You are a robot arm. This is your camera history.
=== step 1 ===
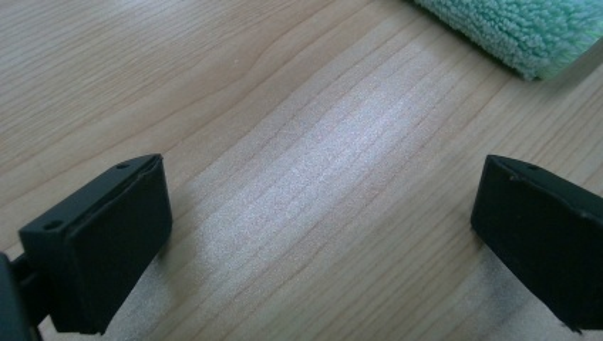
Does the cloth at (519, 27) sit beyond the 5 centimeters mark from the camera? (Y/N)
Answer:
Y
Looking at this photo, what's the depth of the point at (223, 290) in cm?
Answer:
9.0 centimeters
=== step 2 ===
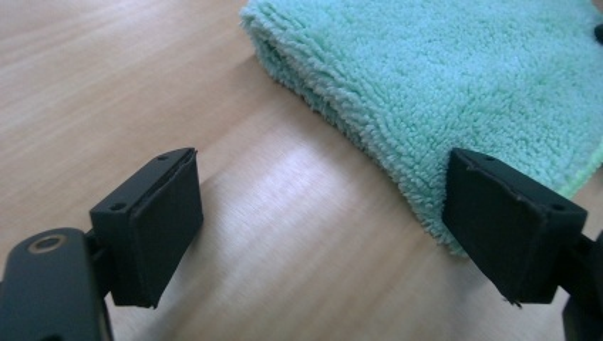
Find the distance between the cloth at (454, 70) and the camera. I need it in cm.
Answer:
9.9 centimeters
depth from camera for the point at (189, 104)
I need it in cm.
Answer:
11.9 centimeters
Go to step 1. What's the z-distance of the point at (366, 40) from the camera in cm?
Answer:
12.6 centimeters
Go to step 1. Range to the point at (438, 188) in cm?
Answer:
10.3 centimeters
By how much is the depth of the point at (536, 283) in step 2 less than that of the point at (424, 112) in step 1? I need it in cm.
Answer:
5.0 centimeters
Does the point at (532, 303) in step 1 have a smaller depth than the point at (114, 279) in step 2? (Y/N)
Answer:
N
